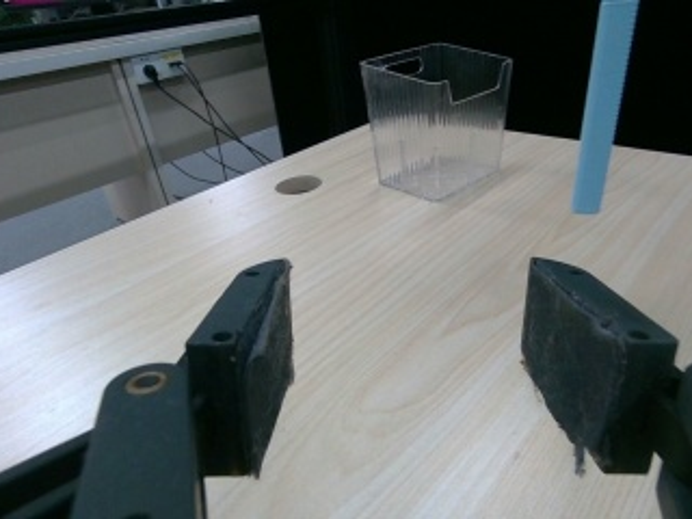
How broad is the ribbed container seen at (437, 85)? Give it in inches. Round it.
about 5 inches
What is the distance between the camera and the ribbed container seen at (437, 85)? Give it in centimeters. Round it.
about 36 centimeters
